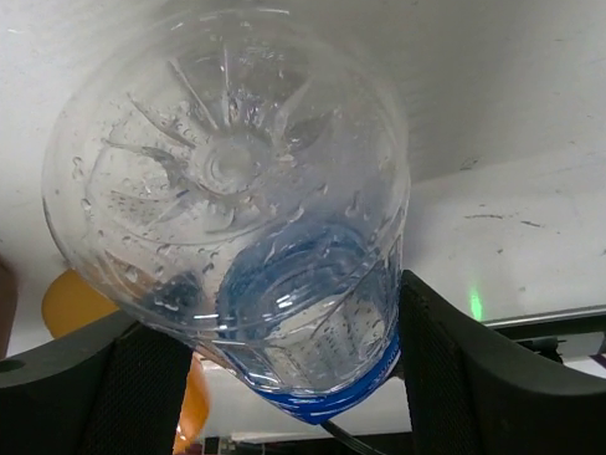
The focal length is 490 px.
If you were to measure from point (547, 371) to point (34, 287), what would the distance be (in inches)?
9.71

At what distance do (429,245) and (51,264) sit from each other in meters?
0.170

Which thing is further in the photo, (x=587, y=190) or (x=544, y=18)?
(x=587, y=190)

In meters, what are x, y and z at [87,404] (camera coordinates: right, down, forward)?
(-0.035, 0.028, 0.079)

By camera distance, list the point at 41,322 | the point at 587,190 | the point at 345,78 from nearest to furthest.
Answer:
the point at 345,78, the point at 587,190, the point at 41,322

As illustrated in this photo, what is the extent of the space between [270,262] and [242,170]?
1.00 inches

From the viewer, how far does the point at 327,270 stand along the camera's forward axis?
5.05 inches

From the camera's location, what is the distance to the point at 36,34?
11.4cm

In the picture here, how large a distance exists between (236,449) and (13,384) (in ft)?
3.252

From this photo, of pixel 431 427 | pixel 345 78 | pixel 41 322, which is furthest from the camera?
pixel 41 322

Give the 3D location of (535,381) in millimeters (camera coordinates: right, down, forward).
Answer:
(32, 21, 66)

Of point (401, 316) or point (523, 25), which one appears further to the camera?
point (401, 316)

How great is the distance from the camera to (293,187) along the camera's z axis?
131 mm

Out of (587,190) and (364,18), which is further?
(587,190)

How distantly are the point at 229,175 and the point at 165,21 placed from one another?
4.0 cm

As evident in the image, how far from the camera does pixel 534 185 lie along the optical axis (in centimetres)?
17.2

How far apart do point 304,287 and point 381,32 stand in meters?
0.066

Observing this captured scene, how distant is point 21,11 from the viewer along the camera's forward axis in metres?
0.109

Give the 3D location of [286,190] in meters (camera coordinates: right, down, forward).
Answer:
(-0.004, -0.010, 0.130)

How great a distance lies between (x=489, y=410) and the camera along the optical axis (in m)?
0.066

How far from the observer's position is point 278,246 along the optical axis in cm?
12.7

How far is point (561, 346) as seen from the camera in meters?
0.341

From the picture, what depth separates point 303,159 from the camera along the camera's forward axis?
0.431 feet
